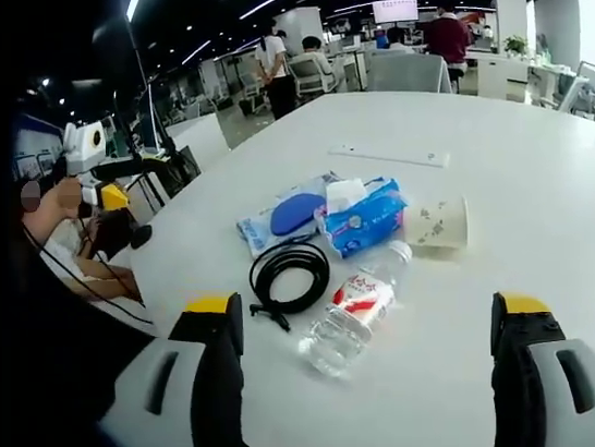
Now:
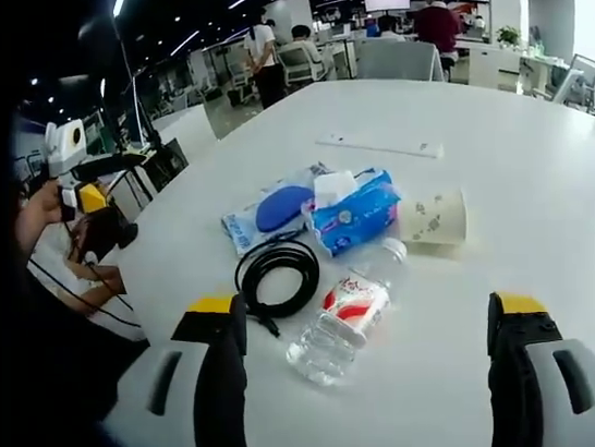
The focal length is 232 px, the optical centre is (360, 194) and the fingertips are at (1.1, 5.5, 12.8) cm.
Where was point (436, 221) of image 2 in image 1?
[439, 226]
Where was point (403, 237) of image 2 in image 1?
[409, 240]
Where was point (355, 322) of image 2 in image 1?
[362, 316]
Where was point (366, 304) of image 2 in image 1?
[372, 299]
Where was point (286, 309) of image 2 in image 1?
[296, 305]
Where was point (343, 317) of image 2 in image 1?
[351, 311]
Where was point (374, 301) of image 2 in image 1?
[380, 297]
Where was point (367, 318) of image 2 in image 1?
[373, 313]
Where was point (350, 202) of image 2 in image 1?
[360, 208]
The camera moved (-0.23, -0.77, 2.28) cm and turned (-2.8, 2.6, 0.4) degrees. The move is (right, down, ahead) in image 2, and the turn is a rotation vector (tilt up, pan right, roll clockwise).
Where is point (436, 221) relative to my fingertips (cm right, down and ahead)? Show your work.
Match in image 1: (439, 226)
Lens distortion: small
With the camera's turn undone = (439, 226) rotated by (2.8, -2.6, -0.4) degrees = (427, 214)
Shift in x = 427 - 436 = -9 px, too small to triangulate
Depth: about 26.4 cm
Right of the camera: about 8.9 cm
Down from the camera: about 3.2 cm
From the fingertips = (right, down, depth) - fingertips = (8.9, 3.2, 26.4) - (1.1, 5.5, 12.8) = (7.8, -2.3, 13.6) cm
Would closing now pinch that exact spot? no
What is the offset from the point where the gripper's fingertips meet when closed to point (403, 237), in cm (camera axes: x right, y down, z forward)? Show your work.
Match in image 1: (409, 240)
Lens distortion: small
With the camera's turn undone = (409, 240) rotated by (2.8, -2.6, -0.4) degrees = (398, 228)
Shift in y = 228 - 237 = -9 px, too small to triangulate
Depth: about 28.6 cm
Right of the camera = (x - centre x) * depth / focal length = (403 - 360) * 28.6 / 232 = 5.3 cm
Down from the camera = (y - centre y) * depth / focal length = (237 - 194) * 28.6 / 232 = 5.3 cm
From the fingertips = (right, down, depth) - fingertips = (5.3, 5.3, 28.6) - (1.1, 5.5, 12.8) = (4.2, -0.2, 15.8) cm
Would closing now pinch that exact spot? no
